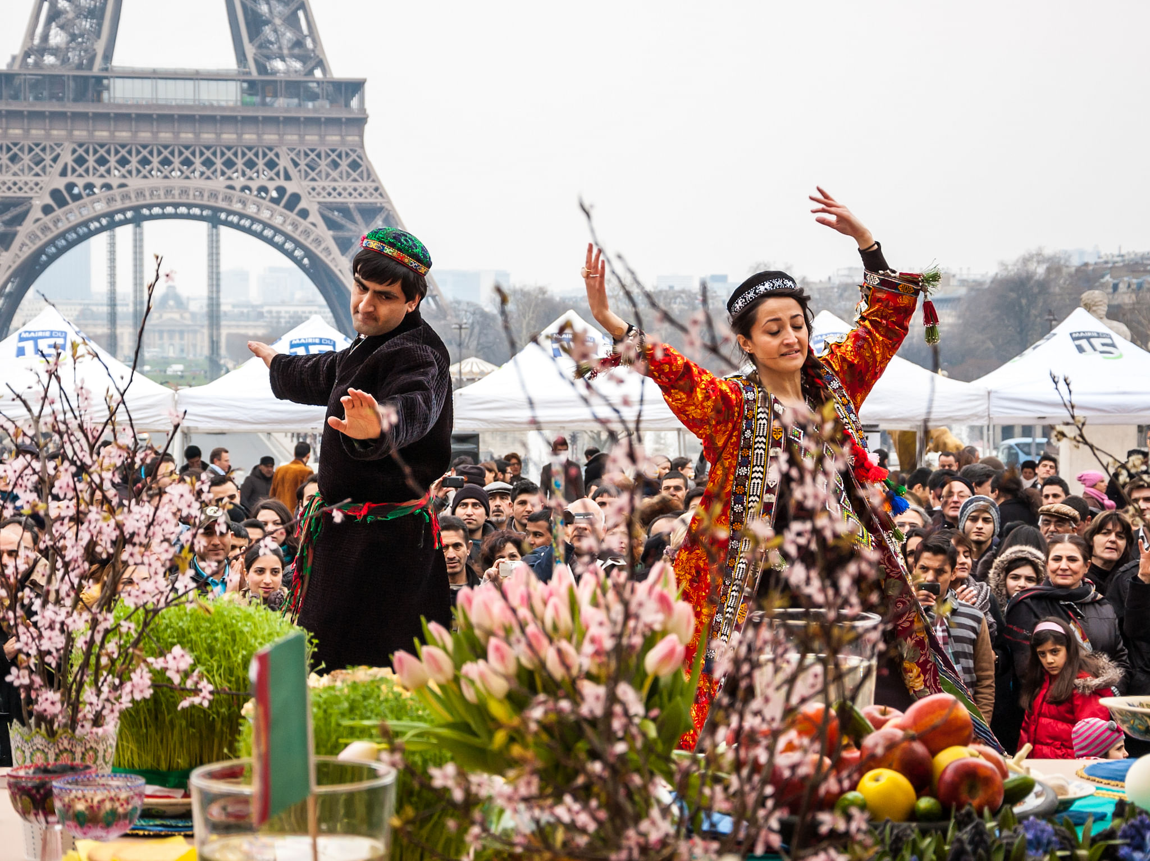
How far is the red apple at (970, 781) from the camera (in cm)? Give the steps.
Edge pixels: (937, 787), (1004, 788)
True size ≈ 7.7 cm
Apparent size = √((1004 − 937)² + (788 − 787)²) = 67 px
Focal length ≈ 1300 px
Depth = focal length × true size / apparent size = 1300 × 7.7 / 67 = 149.4 cm
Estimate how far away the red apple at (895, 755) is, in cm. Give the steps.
Edge pixels: (860, 748), (932, 773)
True size ≈ 9.0 cm
Apparent size = √((932 − 860)² + (773 − 748)²) = 76 px
Depth = focal length × true size / apparent size = 1300 × 9.0 / 76 = 153.9 cm
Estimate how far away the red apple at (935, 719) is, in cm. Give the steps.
Edge pixels: (887, 724), (973, 728)
True size ≈ 10.4 cm
Apparent size = √((973 − 887)² + (728 − 724)²) = 86 px
Depth = focal length × true size / apparent size = 1300 × 10.4 / 86 = 157.2 cm
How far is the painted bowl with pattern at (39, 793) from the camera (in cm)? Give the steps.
Edge pixels: (8, 771), (95, 771)
True size ≈ 10.4 cm
Apparent size = 95 − 8 = 87 px
Depth = focal length × true size / apparent size = 1300 × 10.4 / 87 = 155.4 cm
